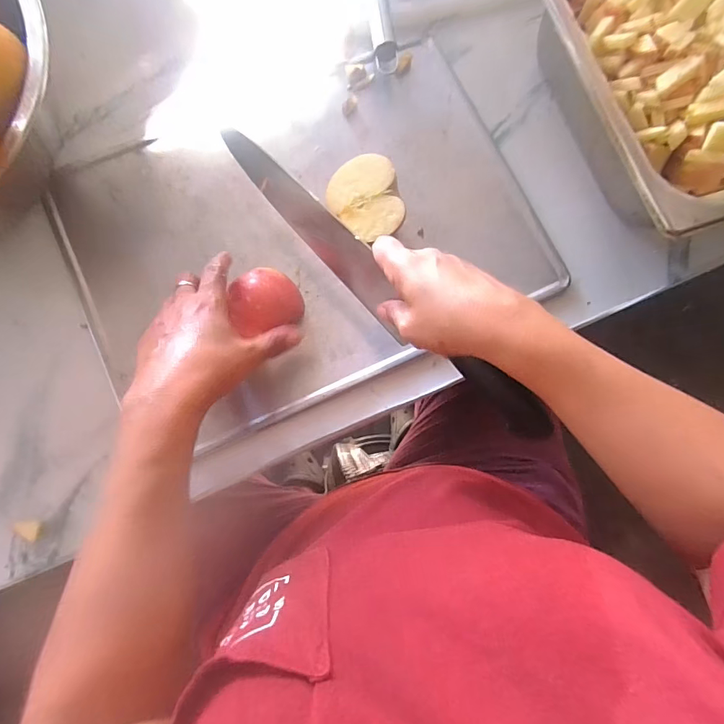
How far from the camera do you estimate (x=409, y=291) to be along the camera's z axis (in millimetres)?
290

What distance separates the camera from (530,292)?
0.431 m

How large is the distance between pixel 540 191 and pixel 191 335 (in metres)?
0.380

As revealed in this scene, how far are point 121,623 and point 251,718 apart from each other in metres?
0.127

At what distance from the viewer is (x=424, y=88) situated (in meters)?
0.469

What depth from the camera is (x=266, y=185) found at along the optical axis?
36.5 centimetres

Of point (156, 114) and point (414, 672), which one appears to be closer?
point (414, 672)

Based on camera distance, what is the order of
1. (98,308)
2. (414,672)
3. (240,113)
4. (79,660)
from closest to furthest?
(414,672) → (79,660) → (98,308) → (240,113)

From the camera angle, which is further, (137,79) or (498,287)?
(137,79)

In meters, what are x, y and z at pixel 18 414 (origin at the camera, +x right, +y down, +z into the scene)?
(-0.320, 0.049, 0.394)

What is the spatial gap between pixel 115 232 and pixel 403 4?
41.4cm

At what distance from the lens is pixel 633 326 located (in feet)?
4.715

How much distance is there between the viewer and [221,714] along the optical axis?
17.1cm

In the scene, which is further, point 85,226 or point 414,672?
point 85,226

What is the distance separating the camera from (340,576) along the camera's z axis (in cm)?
23.8

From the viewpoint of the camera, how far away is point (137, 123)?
0.448 metres

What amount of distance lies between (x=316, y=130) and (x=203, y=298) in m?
0.254

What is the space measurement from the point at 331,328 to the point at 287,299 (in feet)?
0.175

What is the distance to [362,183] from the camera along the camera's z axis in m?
0.405

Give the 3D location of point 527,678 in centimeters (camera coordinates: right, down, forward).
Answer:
(6.5, 12.4, 16.6)

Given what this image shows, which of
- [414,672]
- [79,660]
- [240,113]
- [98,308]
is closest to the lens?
[414,672]

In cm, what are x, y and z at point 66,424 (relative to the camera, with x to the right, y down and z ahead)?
(-27.5, 5.8, 39.4)

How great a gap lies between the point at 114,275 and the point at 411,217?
306mm
